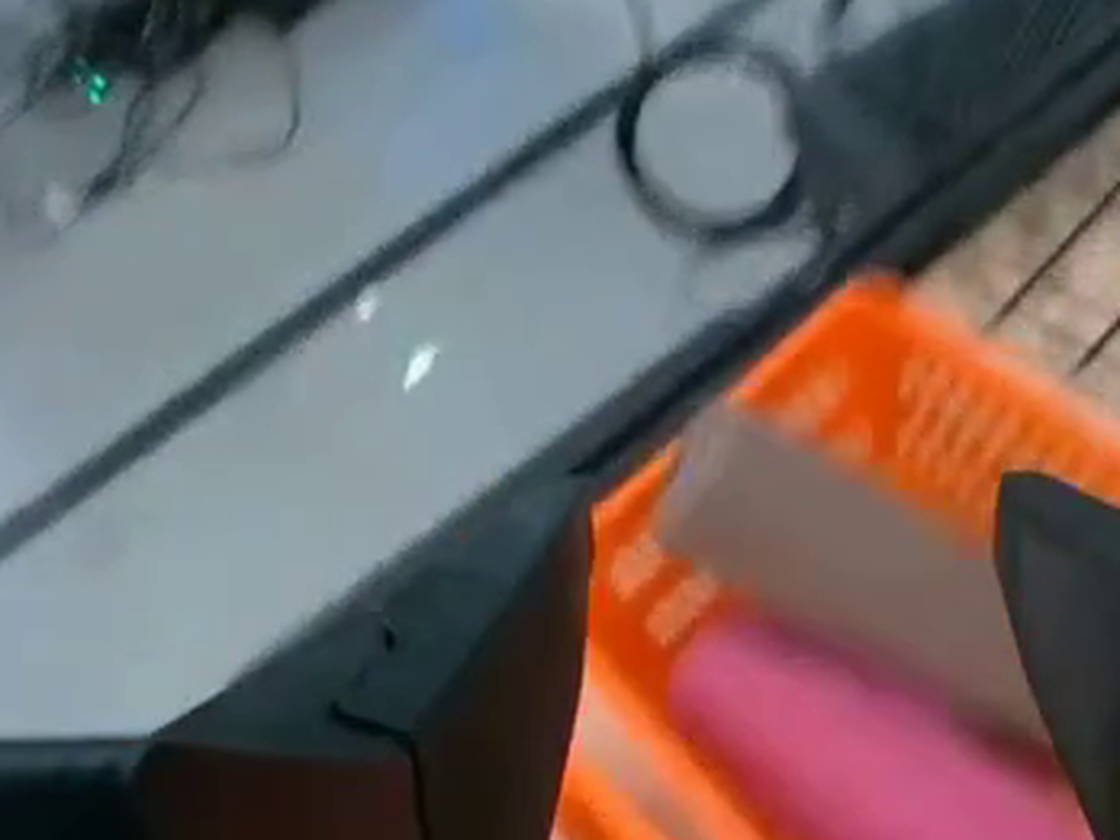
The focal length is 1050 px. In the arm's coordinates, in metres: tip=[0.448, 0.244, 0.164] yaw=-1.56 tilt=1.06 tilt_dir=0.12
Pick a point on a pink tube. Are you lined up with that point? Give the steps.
Pink tube: at (870, 751)
Spot straight below the gripper: (878, 820)
Gap right in the image ~ 0.000 m
Gap up in the image ~ 0.012 m
Image right, in the arm's axes = (cos(yaw), sin(yaw)) = (cos(-1.56), sin(-1.56)) = (0.011, -1.000)
Image up, in the arm's axes = (-sin(yaw), cos(yaw)) = (1.000, 0.011)
Move = gap right * image right + gap up * image up = 0.000 * (0.011, -1.000) + 0.012 * (1.000, 0.011) = (0.012, 0.000) m
Target = tip + move = (0.448, 0.244) + (0.012, 0.000) = (0.460, 0.244) m
Length of the move = sqrt(0.012**2 + 0.000**2) = 0.012 m
Lined up (within 0.02 m)? 0.012 < 0.02, so yes
